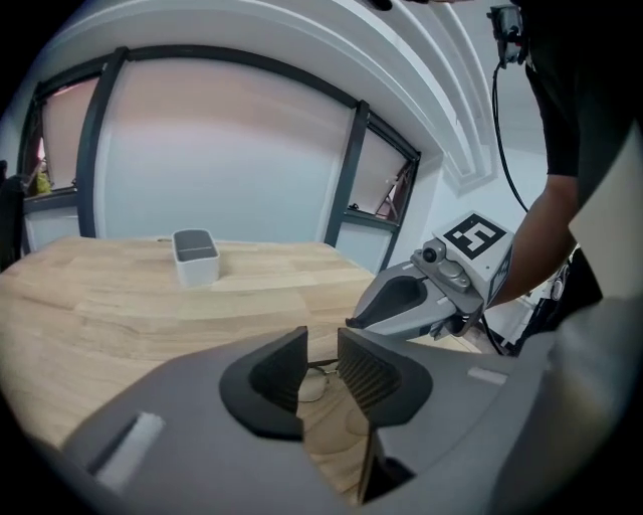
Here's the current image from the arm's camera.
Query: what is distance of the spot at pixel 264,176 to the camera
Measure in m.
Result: 0.880 metres
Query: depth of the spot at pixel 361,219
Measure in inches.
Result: 53.9 inches
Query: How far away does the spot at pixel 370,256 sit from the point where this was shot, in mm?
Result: 1734 millimetres
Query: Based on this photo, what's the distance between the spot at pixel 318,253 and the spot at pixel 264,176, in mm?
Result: 661 millimetres
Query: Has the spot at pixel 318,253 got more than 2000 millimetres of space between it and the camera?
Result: no
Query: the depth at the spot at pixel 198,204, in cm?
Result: 74.3 centimetres
